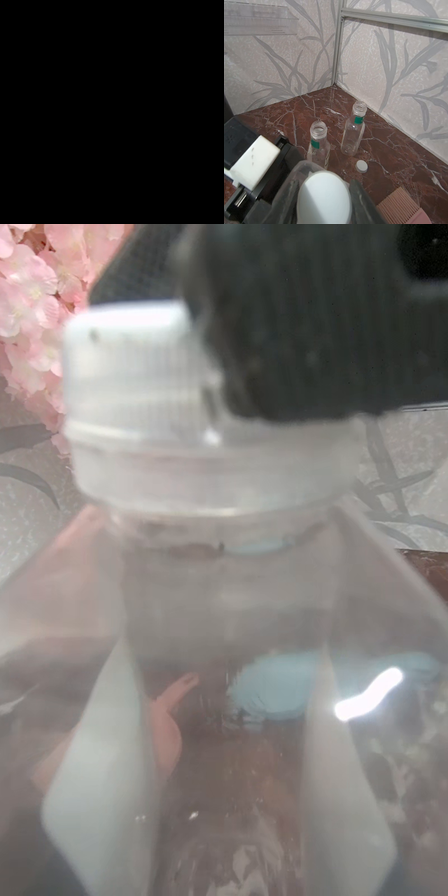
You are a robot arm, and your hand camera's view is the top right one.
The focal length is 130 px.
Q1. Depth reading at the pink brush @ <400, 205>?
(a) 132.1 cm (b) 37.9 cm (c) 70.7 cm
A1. (b)

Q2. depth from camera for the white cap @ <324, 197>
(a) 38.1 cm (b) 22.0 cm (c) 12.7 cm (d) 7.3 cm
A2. (d)

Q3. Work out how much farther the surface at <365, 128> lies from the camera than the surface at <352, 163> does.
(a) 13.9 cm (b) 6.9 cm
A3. (a)

